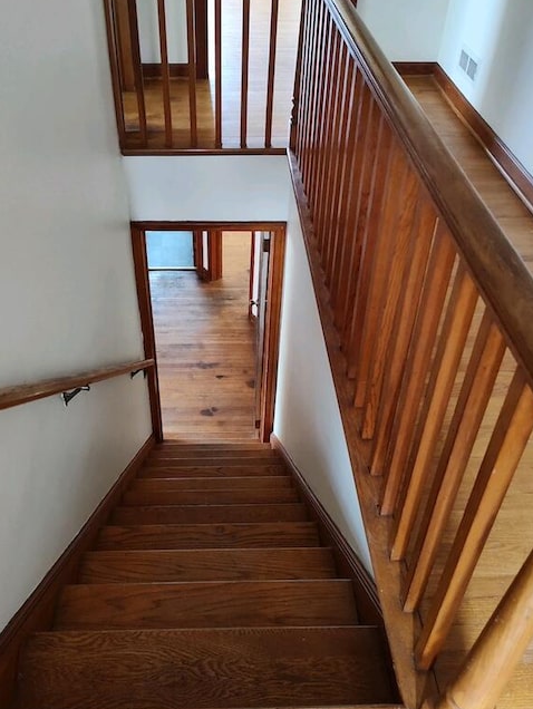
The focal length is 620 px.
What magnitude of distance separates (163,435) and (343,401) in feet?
11.4

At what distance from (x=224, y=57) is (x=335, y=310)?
2.92 metres

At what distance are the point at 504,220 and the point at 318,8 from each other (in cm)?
112

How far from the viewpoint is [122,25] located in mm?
3435

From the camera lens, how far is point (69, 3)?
2.10 meters

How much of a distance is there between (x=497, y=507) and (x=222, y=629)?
0.97 metres

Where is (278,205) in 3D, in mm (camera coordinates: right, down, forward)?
(64, -843, 3516)

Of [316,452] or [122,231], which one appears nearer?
[316,452]

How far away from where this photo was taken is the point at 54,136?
194 cm

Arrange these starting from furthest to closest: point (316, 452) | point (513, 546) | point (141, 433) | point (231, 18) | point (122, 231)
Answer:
point (231, 18) → point (141, 433) → point (122, 231) → point (316, 452) → point (513, 546)

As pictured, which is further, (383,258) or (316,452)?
(316,452)

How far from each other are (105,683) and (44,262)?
1.15 metres

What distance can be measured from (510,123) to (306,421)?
64.5 inches

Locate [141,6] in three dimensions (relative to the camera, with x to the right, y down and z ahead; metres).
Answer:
(-0.74, -2.06, 3.60)

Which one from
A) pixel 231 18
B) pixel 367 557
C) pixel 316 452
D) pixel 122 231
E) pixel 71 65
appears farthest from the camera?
pixel 231 18

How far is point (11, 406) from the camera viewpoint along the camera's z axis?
1.38 m

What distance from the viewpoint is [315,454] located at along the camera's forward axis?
2.65m

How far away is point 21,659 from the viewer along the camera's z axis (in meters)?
1.55

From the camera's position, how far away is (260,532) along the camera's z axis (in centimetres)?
257

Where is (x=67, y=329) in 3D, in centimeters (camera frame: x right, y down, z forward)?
(-68, -9, 210)

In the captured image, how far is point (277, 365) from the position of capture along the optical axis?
14.3 feet

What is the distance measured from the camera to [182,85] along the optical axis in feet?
12.8
